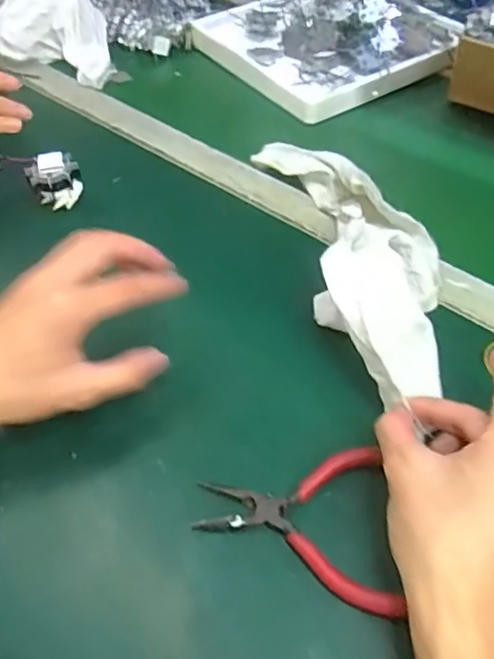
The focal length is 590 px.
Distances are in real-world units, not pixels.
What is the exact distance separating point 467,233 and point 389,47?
0.26 metres

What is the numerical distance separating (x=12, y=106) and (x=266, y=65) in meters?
0.32

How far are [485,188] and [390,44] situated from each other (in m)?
0.21

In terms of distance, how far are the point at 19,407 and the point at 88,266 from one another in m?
0.09

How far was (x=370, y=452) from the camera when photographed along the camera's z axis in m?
0.37

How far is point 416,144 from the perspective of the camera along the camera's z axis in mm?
614

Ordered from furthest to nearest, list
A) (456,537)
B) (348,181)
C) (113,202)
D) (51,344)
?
(113,202), (348,181), (51,344), (456,537)

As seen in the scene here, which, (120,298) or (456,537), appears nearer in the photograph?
(456,537)

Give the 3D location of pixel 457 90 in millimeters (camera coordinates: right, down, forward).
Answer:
(236, -267, 645)

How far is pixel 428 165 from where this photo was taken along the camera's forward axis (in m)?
0.60

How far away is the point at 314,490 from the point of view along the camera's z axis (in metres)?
0.36

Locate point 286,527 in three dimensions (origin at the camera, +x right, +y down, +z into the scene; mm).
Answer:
(21, 108, 349)

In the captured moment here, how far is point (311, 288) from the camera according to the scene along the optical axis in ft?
1.49

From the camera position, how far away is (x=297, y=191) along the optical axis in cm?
53.7

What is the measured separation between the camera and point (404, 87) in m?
0.67

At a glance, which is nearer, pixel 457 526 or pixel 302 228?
pixel 457 526

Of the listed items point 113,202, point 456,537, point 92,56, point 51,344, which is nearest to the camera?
point 456,537

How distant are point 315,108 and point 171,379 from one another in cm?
34.8

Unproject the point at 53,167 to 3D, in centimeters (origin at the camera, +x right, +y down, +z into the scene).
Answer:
(-16.7, -14.0, 49.4)

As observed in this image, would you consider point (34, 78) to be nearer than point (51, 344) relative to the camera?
No

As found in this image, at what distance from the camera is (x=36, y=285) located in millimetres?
340

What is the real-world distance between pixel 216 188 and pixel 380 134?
0.20 m

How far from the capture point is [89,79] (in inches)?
25.52
